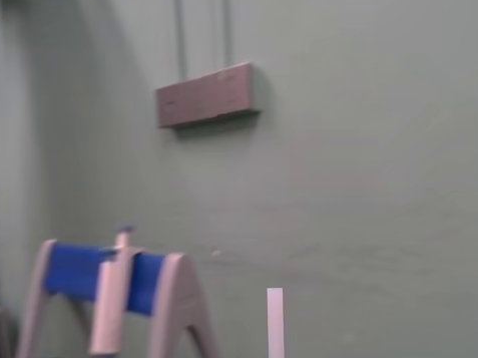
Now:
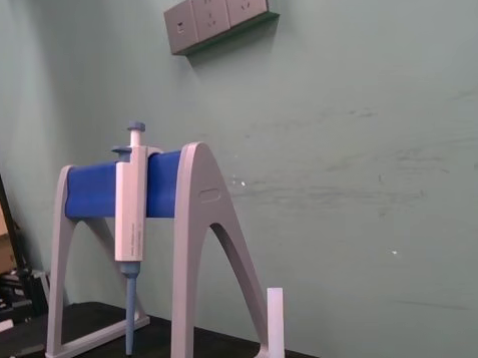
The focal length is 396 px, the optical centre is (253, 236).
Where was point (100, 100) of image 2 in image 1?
[83, 153]
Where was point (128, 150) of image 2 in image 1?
[115, 251]
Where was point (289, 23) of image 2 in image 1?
[269, 120]
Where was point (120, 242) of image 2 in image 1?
[100, 335]
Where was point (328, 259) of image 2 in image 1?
[289, 334]
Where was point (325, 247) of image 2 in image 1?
[287, 323]
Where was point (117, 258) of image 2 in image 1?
[96, 349]
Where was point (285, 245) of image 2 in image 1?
[250, 316]
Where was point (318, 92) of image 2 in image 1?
[290, 184]
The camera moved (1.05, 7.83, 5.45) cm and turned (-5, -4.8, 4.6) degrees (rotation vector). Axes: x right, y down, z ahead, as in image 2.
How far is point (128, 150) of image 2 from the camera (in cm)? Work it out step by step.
Same point in image 1: (115, 251)
Lens distortion: small
With the camera's turn undone = (115, 251) rotated by (5, 4.8, -4.6) degrees = (152, 226)
Disparity in y = 226 − 150 = 76 px
Pixels from centre = 226 − 236 = -10 px
Depth = (focal length × move down − pixels from centre × move ahead) ÷ disparity = (396 × 7.83 − (-10) × 5.45) ÷ 76 = (3100.68 − (-54.5)) ÷ 76 = 3155.18 ÷ 76 = 41.5 cm
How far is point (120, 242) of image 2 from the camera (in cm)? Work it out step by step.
Same point in image 1: (100, 335)
Lens distortion: small
With the camera's turn undone = (100, 335) rotated by (5, 4.8, -4.6) degrees = (146, 307)
Disparity in y = 307 − 242 = 65 px
Pixels from centre = 307 − 236 = 71 px
Depth = (focal length × move down − pixels from centre × move ahead) ÷ disparity = (396 × 7.83 − 71 × 5.45) ÷ 65 = (3100.68 − 386.95) ÷ 65 = 2713.73 ÷ 65 = 41.7 cm
